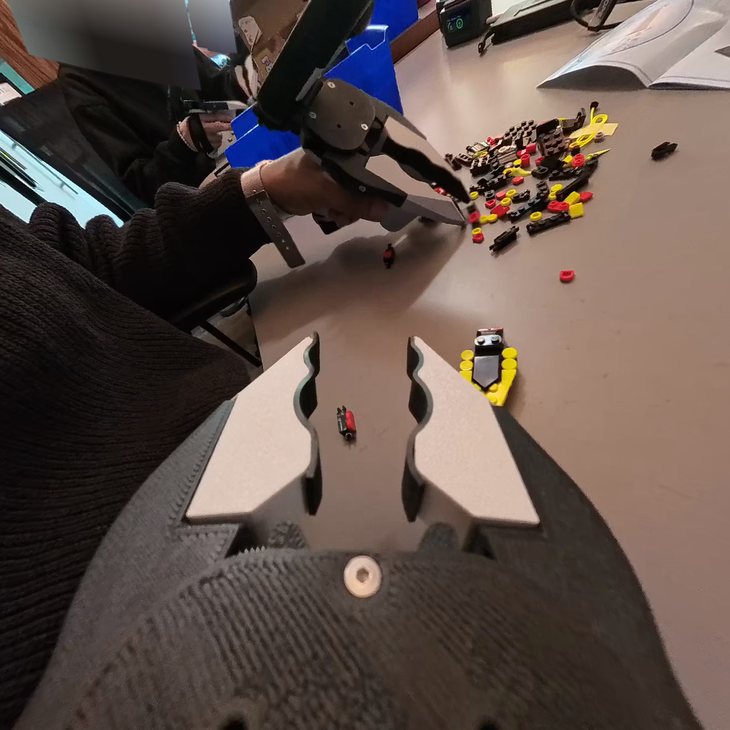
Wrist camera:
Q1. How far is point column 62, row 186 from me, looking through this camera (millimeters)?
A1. about 2822 millimeters

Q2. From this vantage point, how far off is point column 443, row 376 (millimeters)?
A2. about 104 millimeters

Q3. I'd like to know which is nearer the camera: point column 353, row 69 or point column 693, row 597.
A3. point column 693, row 597

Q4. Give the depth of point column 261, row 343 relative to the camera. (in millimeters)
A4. about 329 millimeters

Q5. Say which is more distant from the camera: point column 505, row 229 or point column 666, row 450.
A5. point column 505, row 229

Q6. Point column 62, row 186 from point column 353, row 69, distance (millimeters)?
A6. about 3865 millimeters

